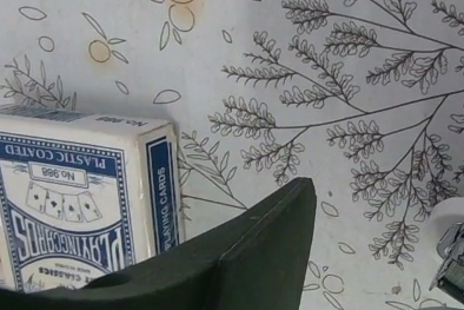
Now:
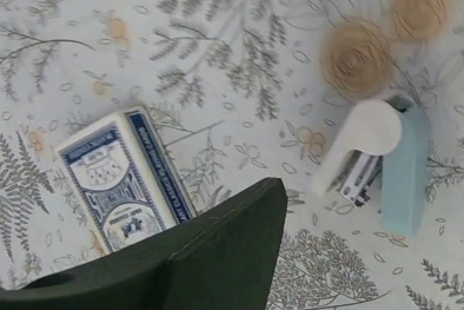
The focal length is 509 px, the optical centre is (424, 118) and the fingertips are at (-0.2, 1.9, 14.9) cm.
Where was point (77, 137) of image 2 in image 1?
[34, 128]
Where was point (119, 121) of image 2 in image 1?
[131, 154]
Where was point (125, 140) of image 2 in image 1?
[128, 185]
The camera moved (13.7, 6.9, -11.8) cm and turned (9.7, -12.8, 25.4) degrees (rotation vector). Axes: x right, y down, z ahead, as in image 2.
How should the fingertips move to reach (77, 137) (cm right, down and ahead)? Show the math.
In image 1: (34, 128)
Lens distortion: small
With the camera's turn undone = (34, 128) rotated by (-9.7, 12.8, -25.4) degrees = (230, 337)
Shift in y = 337 - 137 = 200 px
Pixels from centre = 337 - 118 = 219 px
Depth = (focal length * move down - pixels from centre * move ahead) / shift = (509 * 6.9 - 219 * (-11.8)) / 200 = (3512.1 - (-2584.2)) / 200 = 6096.3 / 200 = 30.5 cm
Right of the camera ≈ -21.1 cm
Down from the camera ≈ 1.1 cm
From the fingertips = (right, down, depth) - fingertips = (-21.1, 1.1, 30.5) - (-0.2, 1.9, 14.9) = (-20.9, -0.8, 15.6) cm
Between the fingers? no
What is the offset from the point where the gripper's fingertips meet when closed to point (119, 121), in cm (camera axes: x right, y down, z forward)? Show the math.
In image 1: (131, 154)
Lens distortion: small
With the camera's turn undone = (131, 154) rotated by (-9.7, 12.8, -25.4) degrees = (313, 327)
Shift in y = 327 - 121 = 206 px
Pixels from centre = 327 - 118 = 209 px
Depth = (focal length * move down - pixels from centre * move ahead) / shift = (509 * 6.9 - 209 * (-11.8)) / 206 = (3512.1 - (-2466.2)) / 206 = 5978.3 / 206 = 29.0 cm
Right of the camera ≈ -17.6 cm
Down from the camera ≈ 0.2 cm
From the fingertips = (right, down, depth) - fingertips = (-17.6, 0.2, 29.0) - (-0.2, 1.9, 14.9) = (-17.4, -1.7, 14.1) cm
Between the fingers? no
